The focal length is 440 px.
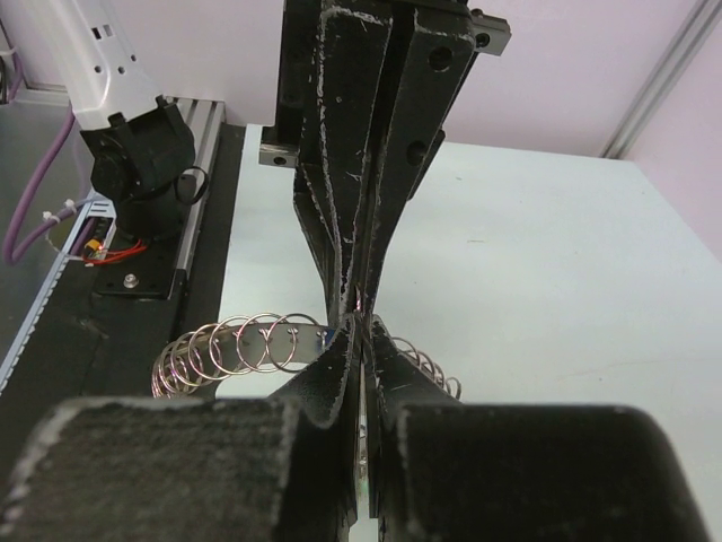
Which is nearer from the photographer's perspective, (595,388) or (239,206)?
(595,388)

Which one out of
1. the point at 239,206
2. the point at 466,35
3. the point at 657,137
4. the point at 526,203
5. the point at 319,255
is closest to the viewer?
the point at 466,35

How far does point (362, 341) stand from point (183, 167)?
0.384m

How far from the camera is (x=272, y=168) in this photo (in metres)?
0.623

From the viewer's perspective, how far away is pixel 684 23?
68.9 centimetres

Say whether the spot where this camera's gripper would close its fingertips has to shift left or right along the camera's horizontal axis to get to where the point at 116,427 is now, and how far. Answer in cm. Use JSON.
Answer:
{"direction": "left", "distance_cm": 1.8}

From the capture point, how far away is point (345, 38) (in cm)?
13.7

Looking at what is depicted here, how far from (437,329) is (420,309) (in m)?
0.030

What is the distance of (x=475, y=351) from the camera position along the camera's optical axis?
0.467 metres

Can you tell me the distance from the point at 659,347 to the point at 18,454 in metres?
0.636

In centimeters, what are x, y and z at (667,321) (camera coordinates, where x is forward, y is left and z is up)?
(54.5, -37.6, -6.0)

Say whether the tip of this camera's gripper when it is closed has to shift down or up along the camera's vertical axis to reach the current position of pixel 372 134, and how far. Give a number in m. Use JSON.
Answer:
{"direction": "up", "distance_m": 0.068}

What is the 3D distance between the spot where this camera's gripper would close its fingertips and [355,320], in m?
0.013

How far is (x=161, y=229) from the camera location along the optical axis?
47.1 centimetres

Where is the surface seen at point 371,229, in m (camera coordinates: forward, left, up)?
(0.173, -0.002, 0.017)

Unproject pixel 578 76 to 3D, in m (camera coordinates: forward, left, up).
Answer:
(0.740, -0.359, 0.334)

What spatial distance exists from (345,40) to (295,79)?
41 millimetres

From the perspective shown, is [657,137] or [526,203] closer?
[526,203]

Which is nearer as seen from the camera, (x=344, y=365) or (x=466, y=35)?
(x=344, y=365)

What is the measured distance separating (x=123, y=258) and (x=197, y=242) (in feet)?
0.273

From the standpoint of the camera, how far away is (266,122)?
0.749m

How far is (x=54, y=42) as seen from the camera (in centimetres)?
34.7

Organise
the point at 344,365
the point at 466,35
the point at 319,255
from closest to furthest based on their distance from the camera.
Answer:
the point at 344,365 → the point at 466,35 → the point at 319,255

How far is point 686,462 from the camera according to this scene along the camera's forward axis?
42.0cm

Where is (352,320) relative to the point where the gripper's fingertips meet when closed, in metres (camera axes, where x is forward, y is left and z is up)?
(-0.013, 0.003, 0.002)

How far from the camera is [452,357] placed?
45.7 centimetres

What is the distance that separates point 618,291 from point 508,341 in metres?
0.196
